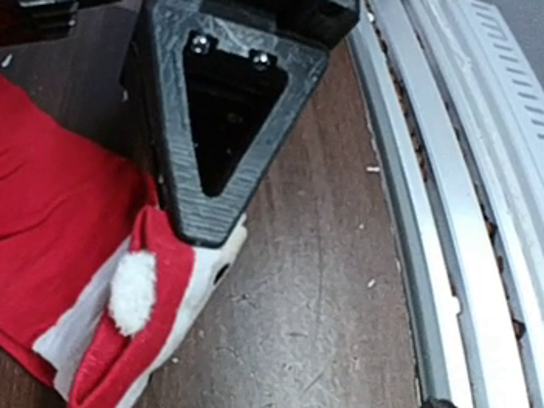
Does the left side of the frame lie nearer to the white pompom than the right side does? yes
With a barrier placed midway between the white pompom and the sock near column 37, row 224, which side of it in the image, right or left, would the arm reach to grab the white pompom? right
